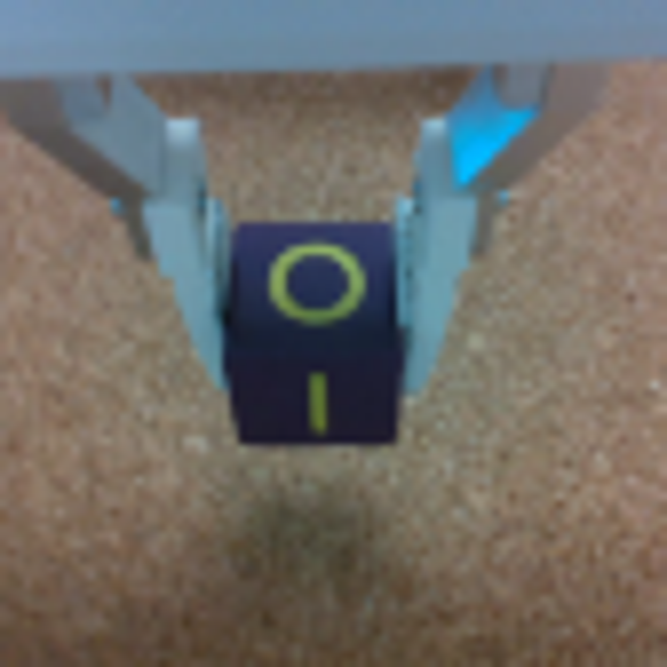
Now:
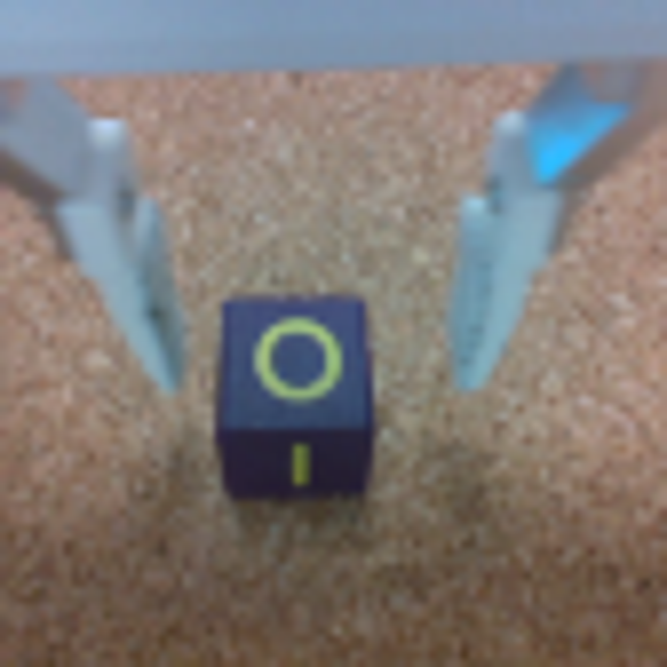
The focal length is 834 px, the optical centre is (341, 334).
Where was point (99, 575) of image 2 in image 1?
[214, 644]
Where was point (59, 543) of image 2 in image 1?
[177, 615]
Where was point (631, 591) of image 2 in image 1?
out of view
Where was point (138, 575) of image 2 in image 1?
[248, 644]
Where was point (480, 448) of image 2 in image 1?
[537, 526]
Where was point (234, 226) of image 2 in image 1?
hidden
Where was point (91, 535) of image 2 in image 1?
[204, 607]
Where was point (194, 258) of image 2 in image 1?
hidden
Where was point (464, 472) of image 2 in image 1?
[525, 548]
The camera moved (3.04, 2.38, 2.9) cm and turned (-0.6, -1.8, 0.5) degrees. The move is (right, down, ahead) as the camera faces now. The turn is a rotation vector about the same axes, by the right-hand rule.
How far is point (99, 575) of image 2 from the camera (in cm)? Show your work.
Same point in image 1: (214, 644)
Lens distortion: small
Corrected for the turn = (214, 644) rotated by (0.6, 1.8, -0.5) degrees = (244, 634)
Shift in x = 244 - 99 = 145 px
Pixels from centre = 244 - 341 = -97 px
Depth = (focal length × move right - pixels from centre × move ahead) / shift = (834 × 3.04 - (-97) × 2.9) / 145 = (2535.36 - (-281.3)) / 145 = 2816.66 / 145 = 19.4 cm
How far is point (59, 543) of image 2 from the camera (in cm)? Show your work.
Same point in image 1: (177, 615)
Lens distortion: small
Corrected for the turn = (177, 615) rotated by (0.6, 1.8, -0.5) degrees = (207, 605)
Shift in x = 207 - 59 = 148 px
Pixels from centre = 207 - 341 = -134 px
Depth = (focal length × move right - pixels from centre × move ahead) / shift = (834 × 3.04 - (-134) × 2.9) / 148 = (2535.36 - (-388.6)) / 148 = 2923.96 / 148 = 19.8 cm
